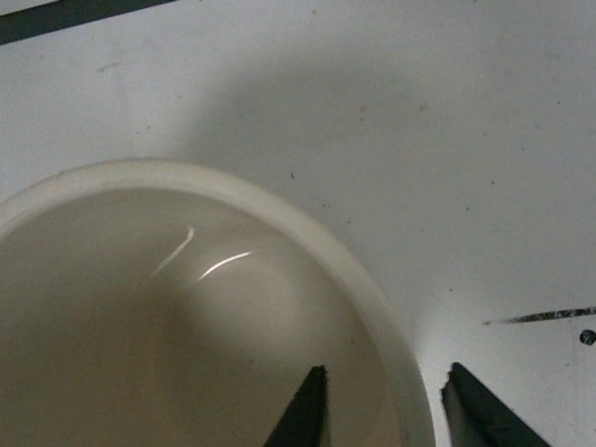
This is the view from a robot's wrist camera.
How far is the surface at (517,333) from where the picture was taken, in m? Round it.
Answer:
0.15m.
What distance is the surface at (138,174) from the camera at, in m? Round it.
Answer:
0.09m.
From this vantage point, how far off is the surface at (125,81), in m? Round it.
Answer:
0.19m.
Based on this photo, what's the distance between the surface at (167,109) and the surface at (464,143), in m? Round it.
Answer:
0.10m.
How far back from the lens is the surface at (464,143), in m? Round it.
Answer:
0.16m.
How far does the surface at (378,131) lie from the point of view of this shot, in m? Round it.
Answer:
0.17m.
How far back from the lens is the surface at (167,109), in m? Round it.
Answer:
0.18m.
